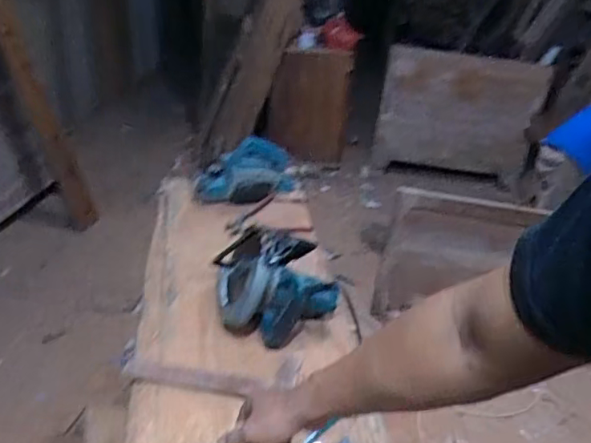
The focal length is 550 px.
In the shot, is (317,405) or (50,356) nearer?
(317,405)

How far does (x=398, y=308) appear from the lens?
7.736 ft

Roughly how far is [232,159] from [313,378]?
1001mm

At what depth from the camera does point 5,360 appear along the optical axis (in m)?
2.090

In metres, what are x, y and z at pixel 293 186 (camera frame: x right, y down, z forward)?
(-0.007, -0.100, 1.558)

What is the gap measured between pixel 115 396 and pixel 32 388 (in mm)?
382

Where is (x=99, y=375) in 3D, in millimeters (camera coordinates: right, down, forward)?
(-695, 547, 1943)

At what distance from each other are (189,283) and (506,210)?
4.627 feet

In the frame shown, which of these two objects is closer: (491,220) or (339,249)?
(491,220)

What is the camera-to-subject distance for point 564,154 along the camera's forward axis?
220.7 centimetres

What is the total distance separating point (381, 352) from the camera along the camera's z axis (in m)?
0.494

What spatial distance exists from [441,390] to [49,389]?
6.598 ft

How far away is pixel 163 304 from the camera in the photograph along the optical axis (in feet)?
3.646

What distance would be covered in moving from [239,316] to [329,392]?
1.609 ft

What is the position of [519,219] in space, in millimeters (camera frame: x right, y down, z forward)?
(863, -9, 2119)

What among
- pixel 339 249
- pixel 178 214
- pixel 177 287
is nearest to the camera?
pixel 177 287

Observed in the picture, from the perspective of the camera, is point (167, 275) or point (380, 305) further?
point (380, 305)

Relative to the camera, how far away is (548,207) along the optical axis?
6.922ft

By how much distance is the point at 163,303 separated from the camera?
3.646 ft

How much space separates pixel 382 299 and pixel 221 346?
4.431ft

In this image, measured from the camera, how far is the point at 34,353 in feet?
6.983

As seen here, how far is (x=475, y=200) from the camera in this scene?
2085 mm

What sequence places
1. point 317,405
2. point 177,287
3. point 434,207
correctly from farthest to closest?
point 434,207 > point 177,287 > point 317,405
